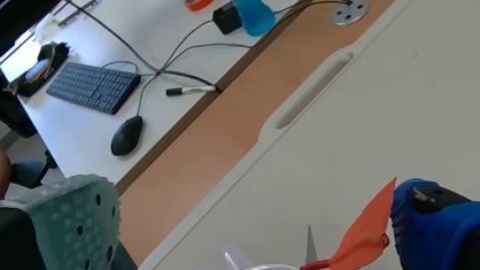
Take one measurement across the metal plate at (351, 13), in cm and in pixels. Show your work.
Real size ~ 7.4 cm
Edge pixels: (332, 20), (368, 2)
Size in the image = sqrt((368 - 332)**2 + (20 - 2)**2) = 40 px
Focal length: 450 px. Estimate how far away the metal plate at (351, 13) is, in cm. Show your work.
Depth = focal length * real size / size in the image = 450 * 7.4 / 40 = 83.2 cm
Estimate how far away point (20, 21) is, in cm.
110.5
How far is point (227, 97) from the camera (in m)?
0.876
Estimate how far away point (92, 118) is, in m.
1.064
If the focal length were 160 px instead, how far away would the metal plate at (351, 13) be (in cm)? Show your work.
Depth = focal length * real size / size in the image = 160 * 7.4 / 40 = 29.6 cm
